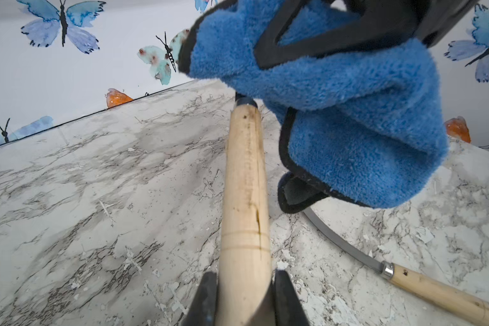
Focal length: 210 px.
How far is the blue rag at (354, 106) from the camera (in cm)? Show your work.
Real size ≈ 14.9 cm
Edges: (205, 15), (442, 161)
Size in pixels = sqrt((442 - 205)^2 + (161 - 15)^2) = 278 px
Depth = focal length * real size / size in pixels = 210 * 14.9 / 278 = 11.3 cm
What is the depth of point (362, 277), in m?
0.246
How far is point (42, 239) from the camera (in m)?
0.255
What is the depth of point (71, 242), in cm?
25.5
